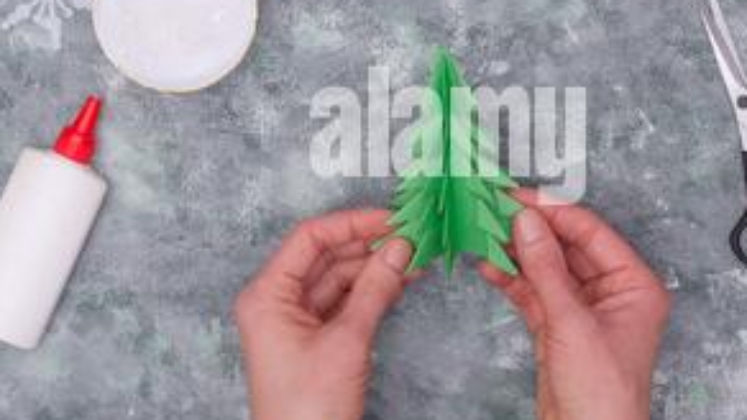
how long is the thing, the folded paper craft
In centimeters, please.
Answer: 12.3
